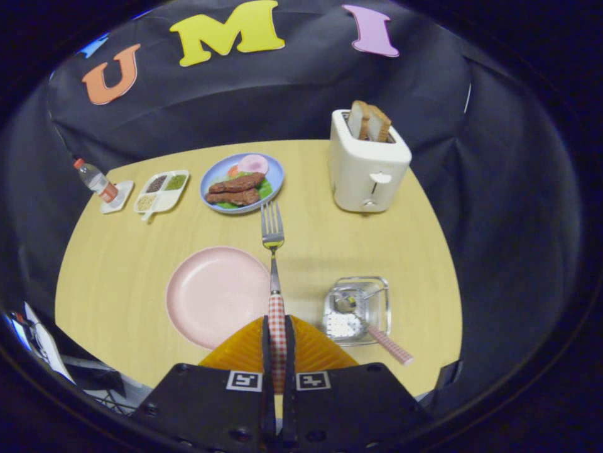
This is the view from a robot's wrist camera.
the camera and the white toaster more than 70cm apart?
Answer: No
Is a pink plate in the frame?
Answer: Yes
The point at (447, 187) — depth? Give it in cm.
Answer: 72.6cm
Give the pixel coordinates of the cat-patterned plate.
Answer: No cat-patterned plate in this image
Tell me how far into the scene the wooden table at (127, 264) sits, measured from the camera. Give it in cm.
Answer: 32.7cm
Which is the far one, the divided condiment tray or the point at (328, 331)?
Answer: The divided condiment tray
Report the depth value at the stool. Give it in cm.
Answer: No stool in view
